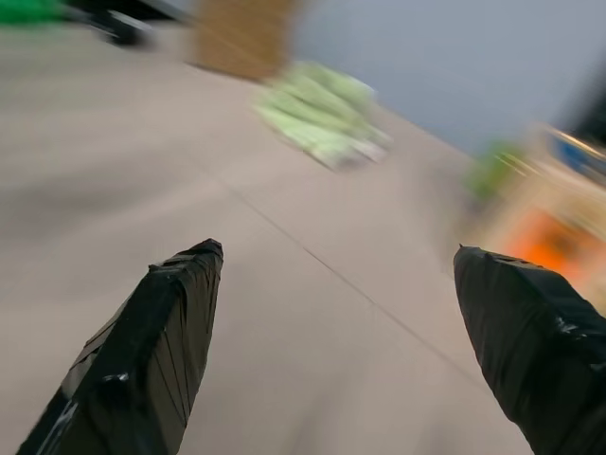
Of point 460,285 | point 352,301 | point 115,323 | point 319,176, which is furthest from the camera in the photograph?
point 319,176

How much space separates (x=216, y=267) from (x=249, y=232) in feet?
0.68

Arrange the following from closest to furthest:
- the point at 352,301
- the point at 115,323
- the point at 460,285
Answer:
the point at 115,323
the point at 460,285
the point at 352,301

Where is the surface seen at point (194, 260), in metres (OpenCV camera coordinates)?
(-0.023, 0.007, 0.082)

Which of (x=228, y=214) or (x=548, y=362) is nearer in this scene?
(x=548, y=362)

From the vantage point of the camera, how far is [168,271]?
72 millimetres

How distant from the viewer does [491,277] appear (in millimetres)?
82

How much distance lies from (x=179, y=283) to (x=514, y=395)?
68 mm

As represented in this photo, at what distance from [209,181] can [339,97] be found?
8.78 inches

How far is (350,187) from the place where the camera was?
1.381 feet

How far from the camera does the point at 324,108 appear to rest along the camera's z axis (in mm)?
443

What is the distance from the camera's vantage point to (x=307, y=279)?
0.923 ft

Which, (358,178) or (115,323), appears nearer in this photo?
(115,323)

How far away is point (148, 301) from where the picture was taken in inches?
2.50

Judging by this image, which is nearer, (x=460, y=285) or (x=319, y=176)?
(x=460, y=285)

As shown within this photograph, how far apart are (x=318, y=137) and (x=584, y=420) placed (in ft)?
1.33

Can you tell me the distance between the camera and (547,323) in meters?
0.06

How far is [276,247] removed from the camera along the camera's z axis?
0.30 meters

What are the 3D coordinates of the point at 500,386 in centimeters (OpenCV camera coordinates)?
(4.2, 3.3, 7.7)

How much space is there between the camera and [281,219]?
329 mm

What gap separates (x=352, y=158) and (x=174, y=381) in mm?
434

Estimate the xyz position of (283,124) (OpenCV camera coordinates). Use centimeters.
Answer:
(-1.9, -12.4, 45.2)
